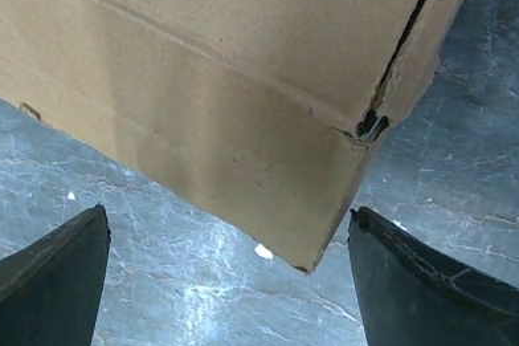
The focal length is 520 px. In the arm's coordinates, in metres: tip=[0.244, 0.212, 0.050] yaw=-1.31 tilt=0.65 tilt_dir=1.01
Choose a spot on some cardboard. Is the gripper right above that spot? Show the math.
Cardboard: pixel (220, 11)
Where the gripper would land: (281, 166)
Gap right in the image ≈ 0.008 m (as if seen from straight overhead; perspective puts the point's pixel left of the landing spot)
Gap up in the image ≈ 0.062 m
Image right, in the arm's axes = (cos(yaw), sin(yaw)) = (cos(-1.31), sin(-1.31)) = (0.258, -0.966)
Image up, in the arm's axes = (-sin(yaw), cos(yaw)) = (0.966, 0.258)
Move = gap right × image right + gap up × image up = 0.008 × (0.258, -0.966) + 0.062 × (0.966, 0.258) = (0.062, 0.008) m
Target = tip + move = (0.244, 0.212) + (0.062, 0.008) = (0.306, 0.220) m
Distance to move = √(0.062² + 0.008²) = 0.063 m
Lined up (within 0.02 m)? 0.063 ≥ 0.02, so no
